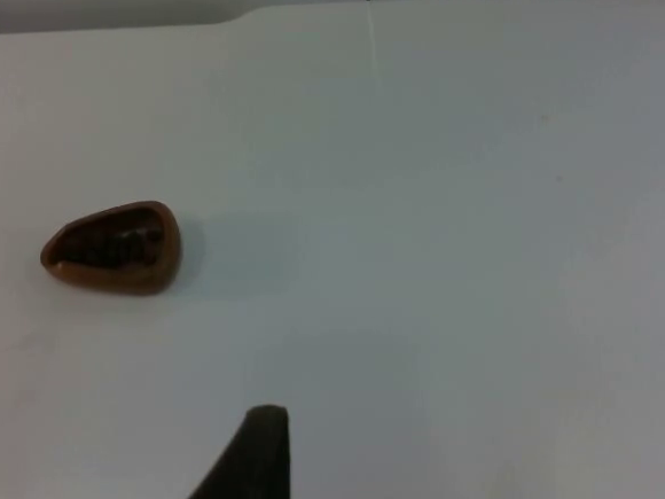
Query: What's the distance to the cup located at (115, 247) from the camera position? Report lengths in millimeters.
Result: 501 mm
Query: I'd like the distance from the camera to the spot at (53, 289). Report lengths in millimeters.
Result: 487 mm
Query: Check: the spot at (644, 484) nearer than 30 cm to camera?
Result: No
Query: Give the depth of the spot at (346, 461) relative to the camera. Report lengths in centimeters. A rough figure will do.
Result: 40 cm
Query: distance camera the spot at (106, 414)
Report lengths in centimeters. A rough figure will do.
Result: 42 cm
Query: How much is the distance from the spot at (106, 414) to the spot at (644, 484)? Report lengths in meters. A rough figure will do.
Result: 0.31 m
